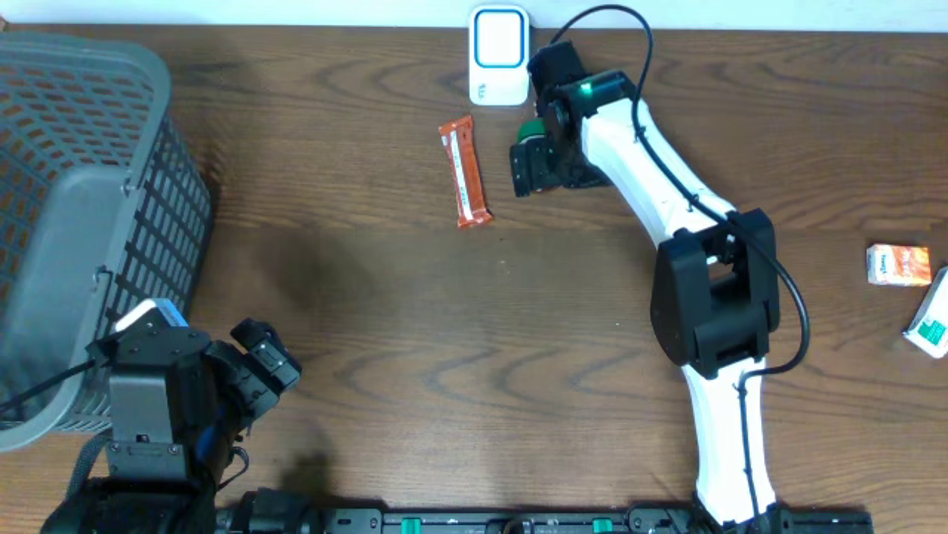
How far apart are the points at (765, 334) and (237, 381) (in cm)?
44.7
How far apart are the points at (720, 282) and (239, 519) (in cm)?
52.1
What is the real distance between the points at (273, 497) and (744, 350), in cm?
49.3
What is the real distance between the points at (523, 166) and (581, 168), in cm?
9.4
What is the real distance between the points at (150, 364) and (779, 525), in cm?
61.0
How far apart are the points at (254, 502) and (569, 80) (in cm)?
55.9
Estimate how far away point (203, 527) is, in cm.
42.9
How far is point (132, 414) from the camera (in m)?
0.420
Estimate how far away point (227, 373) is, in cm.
55.0
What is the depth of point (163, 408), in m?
0.417
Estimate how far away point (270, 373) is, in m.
0.577
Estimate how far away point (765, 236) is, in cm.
54.3
